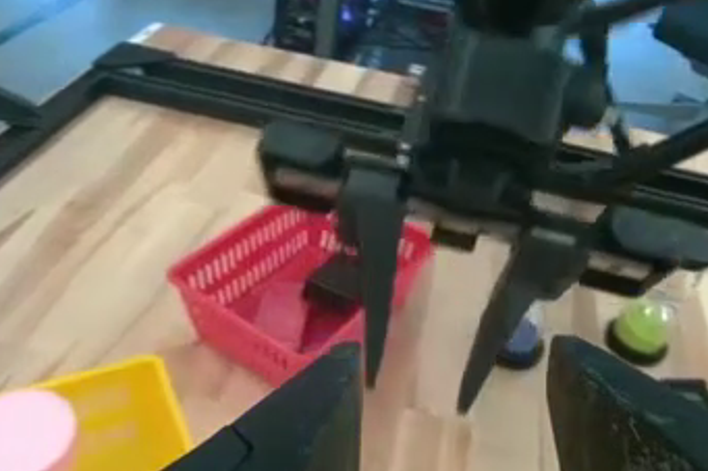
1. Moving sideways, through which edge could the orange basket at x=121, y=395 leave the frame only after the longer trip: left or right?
Right
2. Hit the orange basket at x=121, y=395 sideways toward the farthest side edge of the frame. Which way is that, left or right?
Right
